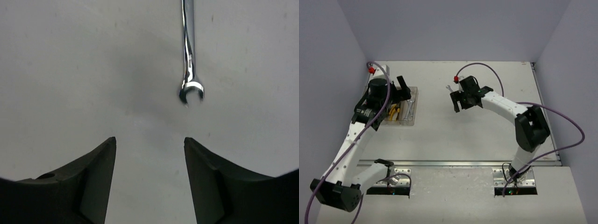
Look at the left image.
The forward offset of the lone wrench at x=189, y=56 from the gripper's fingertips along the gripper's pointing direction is 98 millimeters.
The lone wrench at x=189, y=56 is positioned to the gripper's right.
